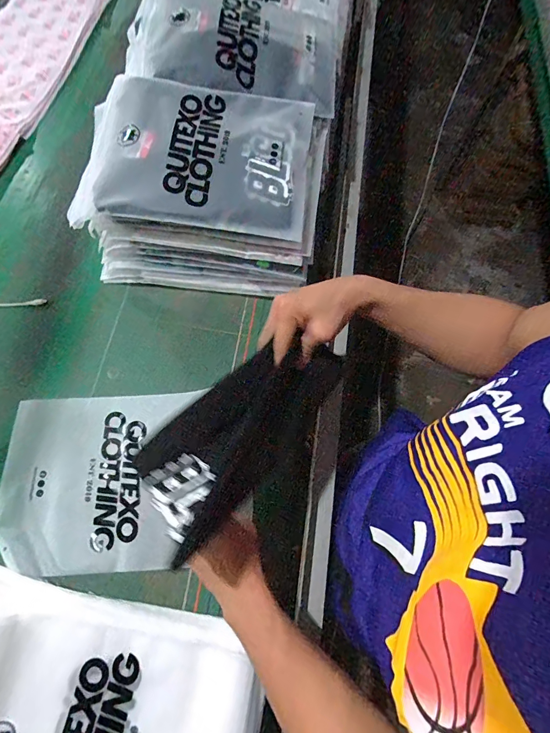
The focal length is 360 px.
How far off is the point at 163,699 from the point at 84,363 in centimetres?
47.6

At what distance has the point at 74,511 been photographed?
522mm

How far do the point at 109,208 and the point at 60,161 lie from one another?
1.311ft

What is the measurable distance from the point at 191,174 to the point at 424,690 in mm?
600

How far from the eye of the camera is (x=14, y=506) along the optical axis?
0.52 m

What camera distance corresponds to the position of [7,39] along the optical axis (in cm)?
87.9

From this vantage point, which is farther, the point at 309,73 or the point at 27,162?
the point at 27,162

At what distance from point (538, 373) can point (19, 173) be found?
3.207ft

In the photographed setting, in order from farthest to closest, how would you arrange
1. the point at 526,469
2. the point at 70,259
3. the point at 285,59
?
1. the point at 70,259
2. the point at 285,59
3. the point at 526,469

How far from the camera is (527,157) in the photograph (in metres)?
0.79

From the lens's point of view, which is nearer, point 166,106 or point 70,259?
point 166,106

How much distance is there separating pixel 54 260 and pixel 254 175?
1.396 ft

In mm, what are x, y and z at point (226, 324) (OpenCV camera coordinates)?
(-86, -74, 638)

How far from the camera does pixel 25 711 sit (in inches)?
16.22

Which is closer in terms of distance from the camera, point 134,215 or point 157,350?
point 134,215

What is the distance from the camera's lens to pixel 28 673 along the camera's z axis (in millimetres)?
418

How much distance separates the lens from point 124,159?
1.706 ft

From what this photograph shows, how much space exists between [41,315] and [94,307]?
0.10 meters

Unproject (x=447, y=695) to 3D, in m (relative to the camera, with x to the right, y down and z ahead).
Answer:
(0.107, 0.204, 0.224)

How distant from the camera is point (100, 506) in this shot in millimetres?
527

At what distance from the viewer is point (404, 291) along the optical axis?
15.93 inches

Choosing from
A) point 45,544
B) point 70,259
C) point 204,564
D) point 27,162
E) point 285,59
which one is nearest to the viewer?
point 204,564

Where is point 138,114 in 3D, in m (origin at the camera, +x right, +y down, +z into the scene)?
(-0.197, -0.365, 0.525)
